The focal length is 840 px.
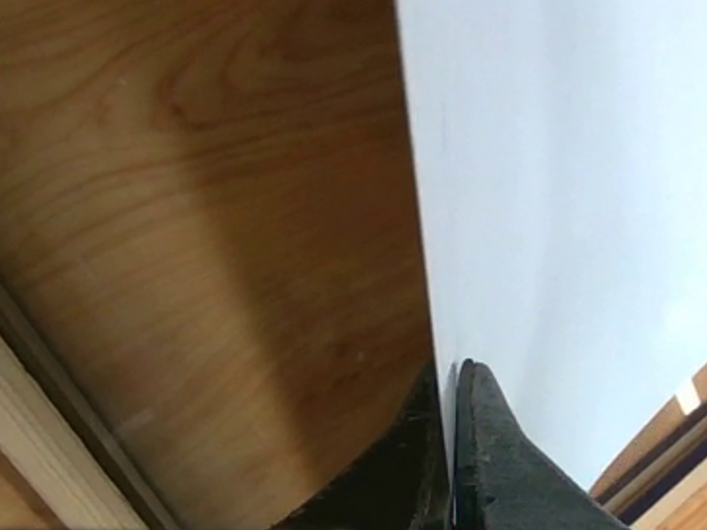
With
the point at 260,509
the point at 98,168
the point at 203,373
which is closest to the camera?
the point at 98,168

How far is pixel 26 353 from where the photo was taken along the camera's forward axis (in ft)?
0.71

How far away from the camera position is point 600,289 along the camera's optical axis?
0.27 m

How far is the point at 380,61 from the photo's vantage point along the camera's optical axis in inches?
9.55

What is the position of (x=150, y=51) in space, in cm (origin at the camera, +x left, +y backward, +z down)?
(4.8, -21.2, -5.2)

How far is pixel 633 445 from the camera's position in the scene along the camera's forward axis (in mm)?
357

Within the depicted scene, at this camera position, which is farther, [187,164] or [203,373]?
[203,373]

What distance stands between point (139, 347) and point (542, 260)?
0.379ft

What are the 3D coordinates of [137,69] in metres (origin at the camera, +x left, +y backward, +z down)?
(0.051, -0.212, -0.047)

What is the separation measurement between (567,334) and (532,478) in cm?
18.7

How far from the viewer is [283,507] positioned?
0.922ft

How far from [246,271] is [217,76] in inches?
2.17

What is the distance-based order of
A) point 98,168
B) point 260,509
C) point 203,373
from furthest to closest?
1. point 260,509
2. point 203,373
3. point 98,168

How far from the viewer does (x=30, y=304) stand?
0.720 ft

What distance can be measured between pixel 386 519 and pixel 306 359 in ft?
0.61

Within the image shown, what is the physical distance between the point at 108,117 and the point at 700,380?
0.28m

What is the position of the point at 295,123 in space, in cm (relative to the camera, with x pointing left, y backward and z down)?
(1.5, -23.7, -3.9)

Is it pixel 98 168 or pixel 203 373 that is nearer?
pixel 98 168

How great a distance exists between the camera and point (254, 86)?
0.23 metres

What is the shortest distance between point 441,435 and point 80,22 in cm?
14.5

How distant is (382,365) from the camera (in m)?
0.28

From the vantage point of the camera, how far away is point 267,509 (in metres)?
0.28
